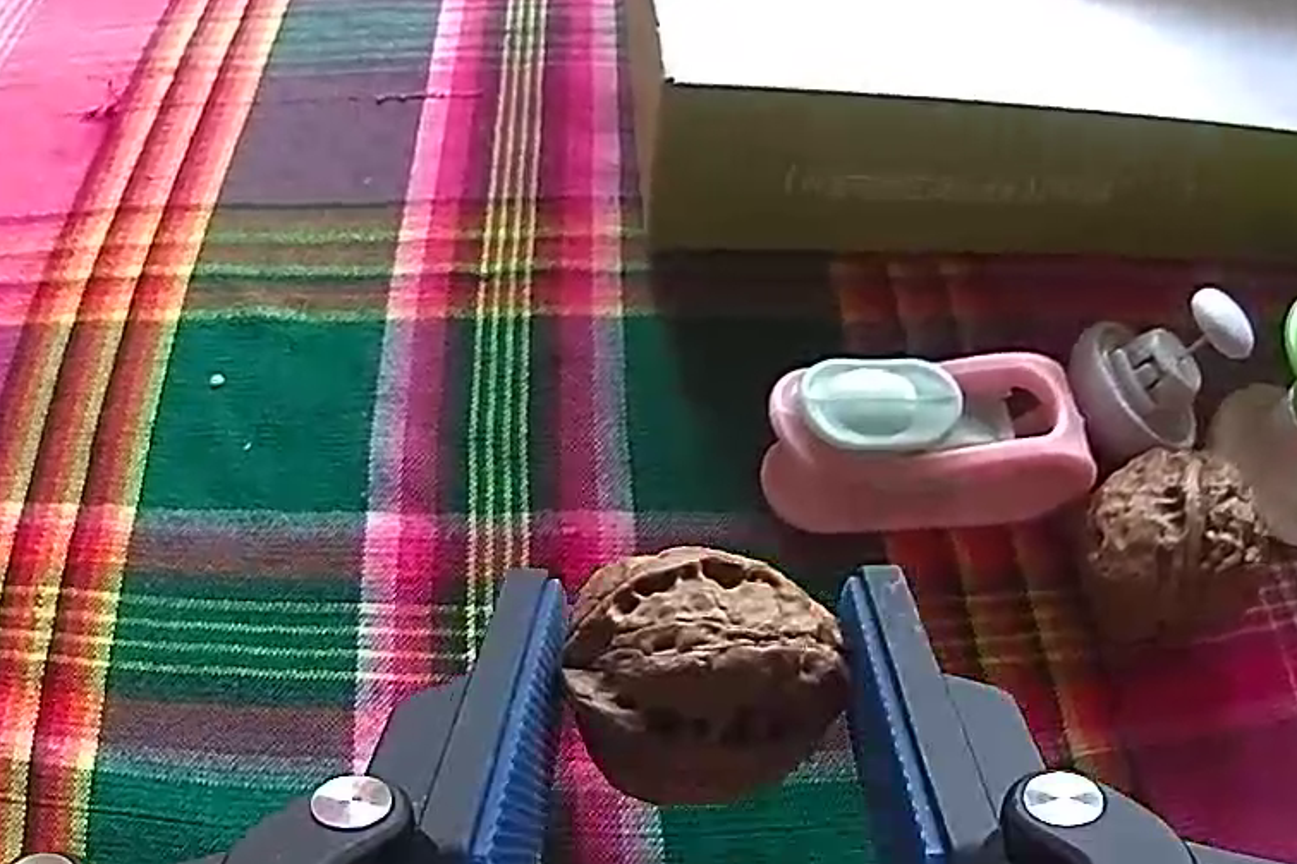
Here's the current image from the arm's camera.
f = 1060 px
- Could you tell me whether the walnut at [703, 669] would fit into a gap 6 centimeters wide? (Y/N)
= Y
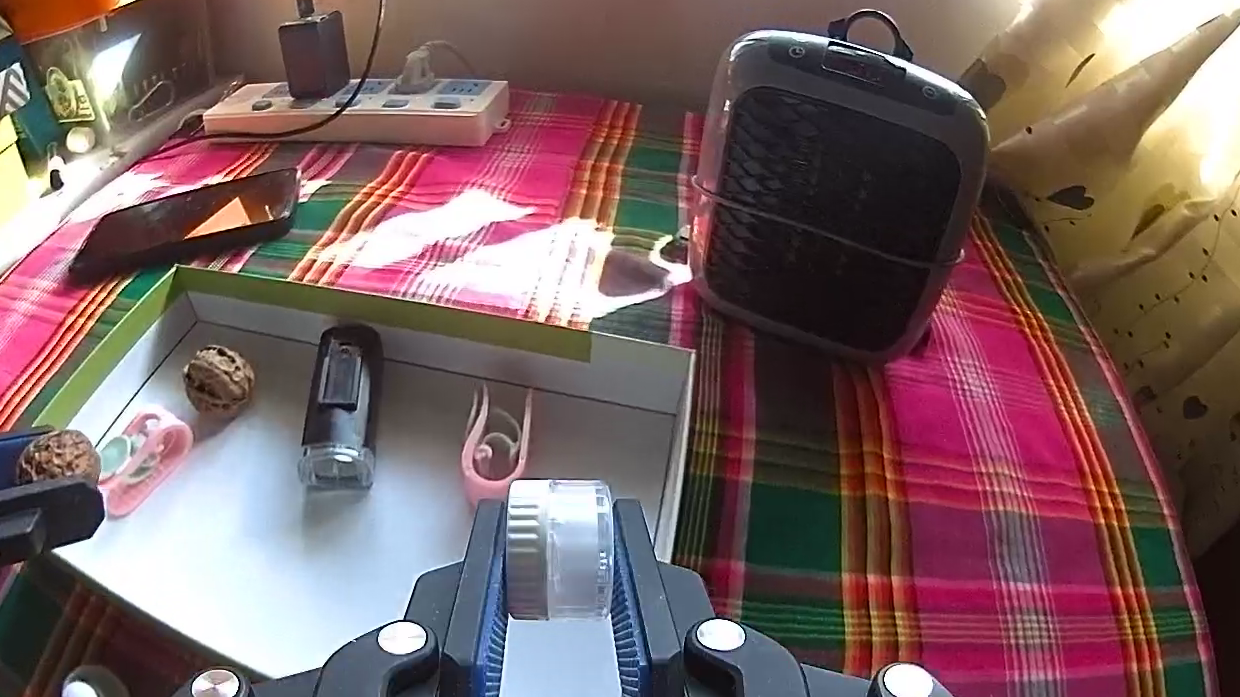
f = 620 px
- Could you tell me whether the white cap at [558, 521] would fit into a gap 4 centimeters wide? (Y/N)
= Y
